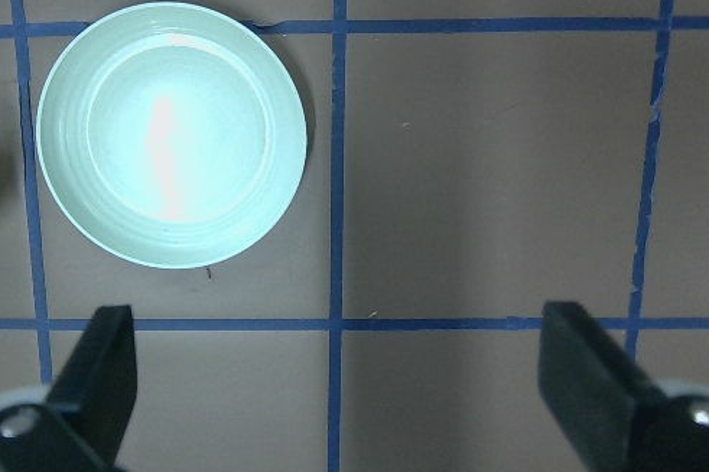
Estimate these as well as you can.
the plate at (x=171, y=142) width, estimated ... 19.7 cm
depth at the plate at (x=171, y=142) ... 51.2 cm
